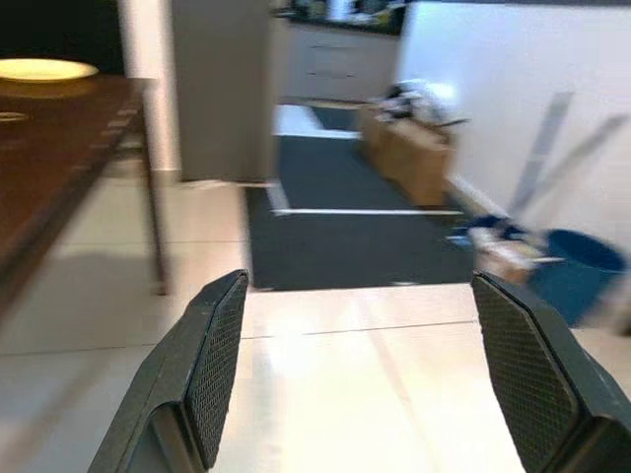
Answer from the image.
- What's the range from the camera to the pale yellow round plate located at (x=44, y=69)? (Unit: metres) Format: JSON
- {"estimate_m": 0.911}
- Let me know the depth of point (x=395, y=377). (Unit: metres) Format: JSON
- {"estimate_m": 1.056}
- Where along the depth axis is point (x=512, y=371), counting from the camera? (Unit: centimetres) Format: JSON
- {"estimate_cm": 8.5}
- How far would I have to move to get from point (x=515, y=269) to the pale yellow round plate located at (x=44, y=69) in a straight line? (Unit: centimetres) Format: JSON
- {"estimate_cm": 149.1}
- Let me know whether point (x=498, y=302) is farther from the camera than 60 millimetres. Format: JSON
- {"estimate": true}
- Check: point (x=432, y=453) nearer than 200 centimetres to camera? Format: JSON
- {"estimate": true}
